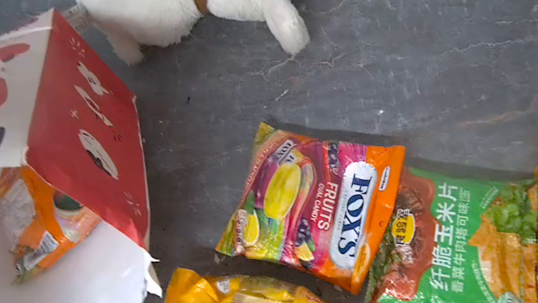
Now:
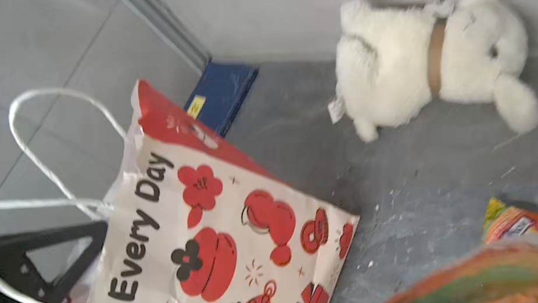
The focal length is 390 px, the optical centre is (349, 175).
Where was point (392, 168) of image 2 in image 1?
[162, 94]
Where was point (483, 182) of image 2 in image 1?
[257, 106]
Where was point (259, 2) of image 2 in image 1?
out of view
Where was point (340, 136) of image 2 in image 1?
hidden
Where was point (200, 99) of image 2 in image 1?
out of view
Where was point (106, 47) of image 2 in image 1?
out of view
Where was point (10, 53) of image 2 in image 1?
out of view
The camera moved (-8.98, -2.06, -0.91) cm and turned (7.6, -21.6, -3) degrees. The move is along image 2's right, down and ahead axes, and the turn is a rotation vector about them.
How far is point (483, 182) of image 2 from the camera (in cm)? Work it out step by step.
Same point in image 1: (257, 106)
Lens distortion: small
With the camera's turn undone = (257, 106) rotated by (-7.6, 21.6, 3) degrees = (409, 159)
Parallax in x = 409 - 483 = -74 px
Pixels from centre = 409 - 349 = 60 px
Depth = (focal length * move right - pixels from centre * move ahead) / parallax = (390 * (-8.98) - 60 * (-0.91)) / (-74) = (-3502.2 - (-54.6)) / (-74) = -3447.6 / (-74) = 46.6 cm
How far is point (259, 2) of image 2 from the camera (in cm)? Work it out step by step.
Same point in image 1: out of view, so can't triangulate
Depth by eye ~ 66.0 cm
